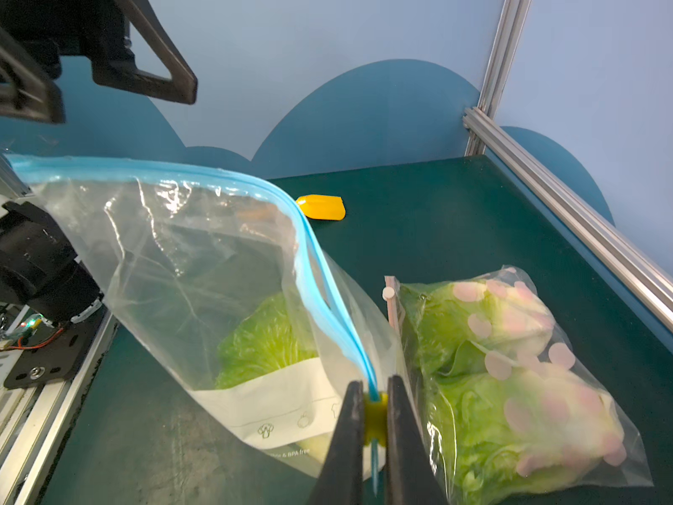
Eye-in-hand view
Operator: How far is the spot at pixel x=443, y=202 from me, looking through this camera? (in meters)
Robot: 0.577 meters
Operator: Depth reading at the yellow slider at x=373, y=413? (in meters)
Robot: 0.087 meters
Operator: Who is nearer to the camera, the spot at pixel x=653, y=416 or the spot at pixel x=443, y=48?
Robot: the spot at pixel x=653, y=416
Operator: How far from the camera would you say the spot at pixel x=665, y=320 is? (in meters)
Robot: 0.305 meters
Operator: How far from the camera would you say the spot at pixel x=387, y=403 is? (in meters)
Robot: 0.083 meters
Operator: When you look at this picture and think about how far things are from the camera, which would you say is nearer, the spot at pixel x=590, y=83 or the spot at pixel x=460, y=77?
Robot: the spot at pixel x=590, y=83
Operator: For the log: distance between the yellow slider at x=373, y=413 and the spot at pixel x=653, y=416? (in meters)
Robot: 0.429 meters
